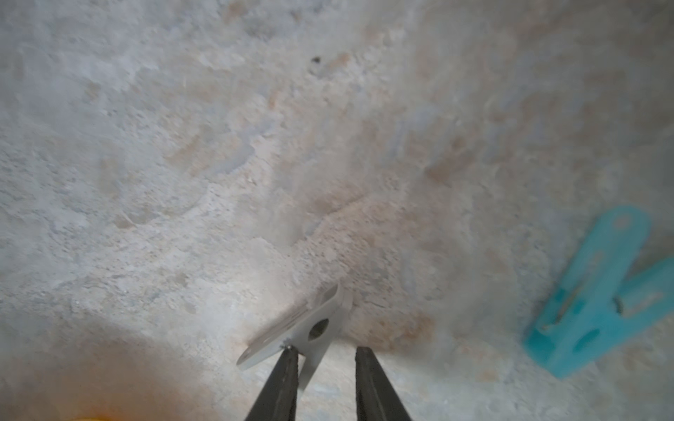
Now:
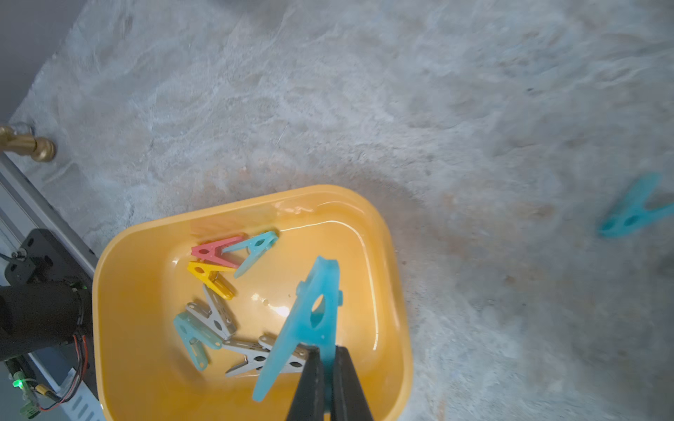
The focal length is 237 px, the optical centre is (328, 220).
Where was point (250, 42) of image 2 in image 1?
out of view
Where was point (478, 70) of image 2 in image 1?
[191, 42]
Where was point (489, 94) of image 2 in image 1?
[236, 100]
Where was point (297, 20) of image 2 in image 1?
out of view
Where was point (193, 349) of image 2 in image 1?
out of view
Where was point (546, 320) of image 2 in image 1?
out of view
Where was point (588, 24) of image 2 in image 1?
out of view
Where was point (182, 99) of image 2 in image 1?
out of view
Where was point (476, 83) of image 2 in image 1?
[200, 80]
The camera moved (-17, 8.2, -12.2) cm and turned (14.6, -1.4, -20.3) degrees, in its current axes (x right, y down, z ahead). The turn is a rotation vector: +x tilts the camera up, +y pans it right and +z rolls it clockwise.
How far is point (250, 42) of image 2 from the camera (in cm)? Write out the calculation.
Same point in image 1: out of view, so can't triangulate
Estimated depth ≈ 27.0 cm
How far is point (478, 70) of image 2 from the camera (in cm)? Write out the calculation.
Same point in image 1: (191, 42)
Lens distortion: small, but non-square pixels can throw off triangulation
Estimated depth ≈ 22.4 cm
